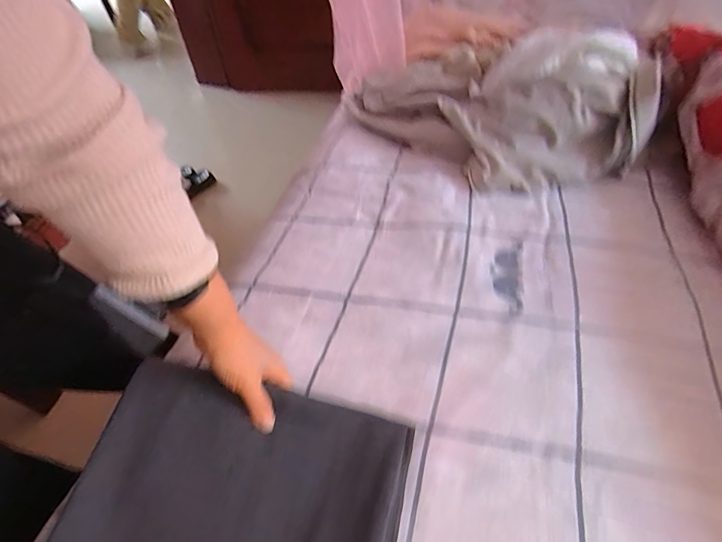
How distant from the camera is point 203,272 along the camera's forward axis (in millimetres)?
329

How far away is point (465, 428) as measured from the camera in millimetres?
401

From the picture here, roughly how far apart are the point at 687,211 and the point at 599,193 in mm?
137

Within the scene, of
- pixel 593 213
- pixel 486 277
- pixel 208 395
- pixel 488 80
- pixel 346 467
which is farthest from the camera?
pixel 488 80

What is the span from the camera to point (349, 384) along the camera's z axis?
44.8cm

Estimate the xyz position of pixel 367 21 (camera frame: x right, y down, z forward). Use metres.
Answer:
(0.014, -0.505, 0.775)

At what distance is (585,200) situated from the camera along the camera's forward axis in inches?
24.25

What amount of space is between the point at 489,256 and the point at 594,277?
14.7cm

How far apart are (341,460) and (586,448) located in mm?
245

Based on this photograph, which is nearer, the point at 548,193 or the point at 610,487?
the point at 610,487

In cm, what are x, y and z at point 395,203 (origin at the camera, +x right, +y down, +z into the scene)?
(5.8, -11.3, 64.6)

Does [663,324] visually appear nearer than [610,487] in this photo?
No

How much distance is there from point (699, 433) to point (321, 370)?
1.360 ft

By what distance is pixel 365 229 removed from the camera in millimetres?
621

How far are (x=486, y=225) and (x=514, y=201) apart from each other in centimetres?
6.6

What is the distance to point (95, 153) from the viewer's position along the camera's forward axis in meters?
0.249

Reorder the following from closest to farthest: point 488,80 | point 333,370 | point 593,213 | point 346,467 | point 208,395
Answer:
point 346,467 → point 208,395 → point 333,370 → point 593,213 → point 488,80

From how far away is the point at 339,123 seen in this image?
0.881m

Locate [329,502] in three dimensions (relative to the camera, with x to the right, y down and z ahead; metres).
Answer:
(-0.028, 0.206, 0.342)

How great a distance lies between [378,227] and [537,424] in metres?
0.359

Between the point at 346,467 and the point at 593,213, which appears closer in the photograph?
the point at 346,467

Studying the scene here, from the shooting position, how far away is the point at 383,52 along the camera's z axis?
80.9 cm

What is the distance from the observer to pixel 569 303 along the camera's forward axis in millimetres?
497
